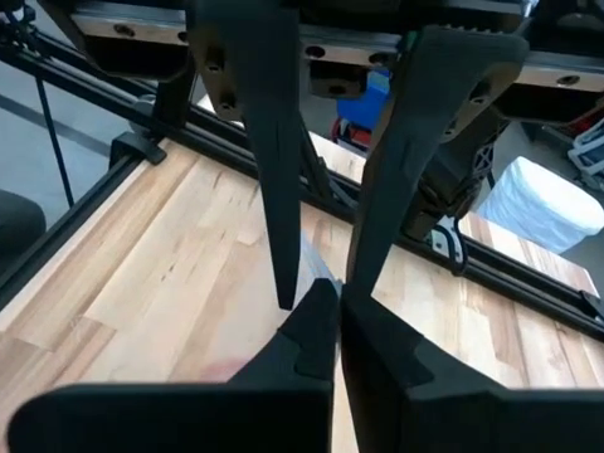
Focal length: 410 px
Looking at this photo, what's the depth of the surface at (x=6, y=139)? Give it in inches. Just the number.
59.0
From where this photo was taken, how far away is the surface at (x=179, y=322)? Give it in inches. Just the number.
14.6
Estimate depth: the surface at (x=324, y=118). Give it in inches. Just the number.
95.3
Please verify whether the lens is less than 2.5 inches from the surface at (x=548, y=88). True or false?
false
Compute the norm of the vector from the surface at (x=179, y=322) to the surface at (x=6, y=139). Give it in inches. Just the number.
61.2
